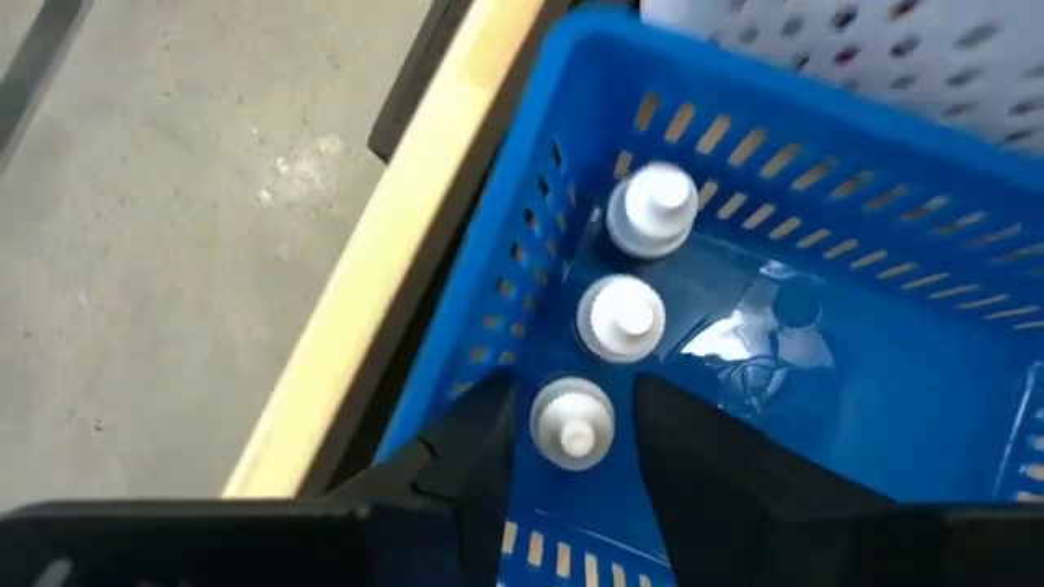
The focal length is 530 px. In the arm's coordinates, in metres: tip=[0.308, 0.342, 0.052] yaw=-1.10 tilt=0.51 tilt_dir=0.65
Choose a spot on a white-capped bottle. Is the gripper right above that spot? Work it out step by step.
White-capped bottle: pixel (573, 419)
Spot straight below the gripper: (575, 390)
Gap right in the picture ≈ 0.000 m
Gap up in the picture ≈ -0.005 m
Picture right, in the arm's axes = (cos(yaw), sin(yaw)) = (cos(-1.10), sin(-1.10)) = (0.454, -0.891)
Picture up, in the arm's axes = (-sin(yaw), cos(yaw)) = (0.891, 0.454)
Move = gap right · picture right + gap up · picture up = 0.000 · (0.454, -0.891) + (-0.005) · (0.891, 0.454) = (-0.004, -0.002) m
Goal = tip + move = (0.308, 0.342) + (-0.004, -0.002) = (0.304, 0.340) m
Length of the move = √((-0.004)² + (-0.002)²) = 0.004 m
Lined up (within 0.02 m)? 0.004 < 0.02, so yes
